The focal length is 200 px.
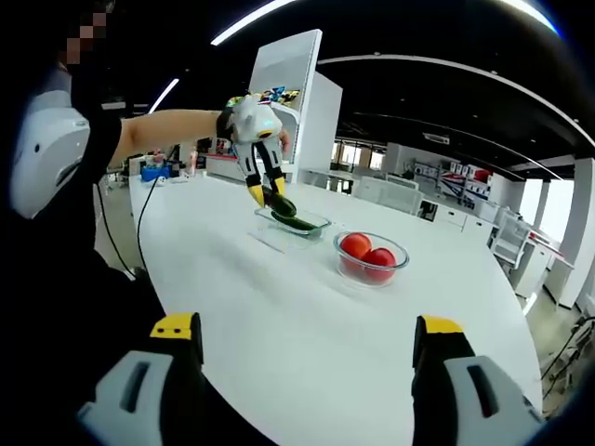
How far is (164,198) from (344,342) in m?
0.896

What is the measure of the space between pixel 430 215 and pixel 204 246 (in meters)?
2.742

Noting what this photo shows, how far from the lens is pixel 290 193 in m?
1.079

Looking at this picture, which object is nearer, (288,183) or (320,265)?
(320,265)

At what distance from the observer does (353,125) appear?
18.433 ft

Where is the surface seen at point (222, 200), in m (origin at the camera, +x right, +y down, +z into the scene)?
(-0.379, -0.102, 0.790)

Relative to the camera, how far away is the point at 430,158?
5792 mm

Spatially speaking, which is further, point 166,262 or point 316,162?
point 316,162

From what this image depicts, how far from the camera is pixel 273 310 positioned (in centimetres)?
27.9

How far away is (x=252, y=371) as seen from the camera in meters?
0.173

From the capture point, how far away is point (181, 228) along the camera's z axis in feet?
1.569

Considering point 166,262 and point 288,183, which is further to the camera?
point 288,183

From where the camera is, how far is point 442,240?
2.364 feet

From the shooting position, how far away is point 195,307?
24.5 cm

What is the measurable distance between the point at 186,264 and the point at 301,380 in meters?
0.310

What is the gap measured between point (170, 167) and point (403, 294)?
59.99 inches

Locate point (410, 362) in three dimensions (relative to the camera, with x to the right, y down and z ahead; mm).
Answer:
(141, 195, 196)

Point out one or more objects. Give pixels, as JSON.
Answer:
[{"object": "tray", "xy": [292, 223]}]
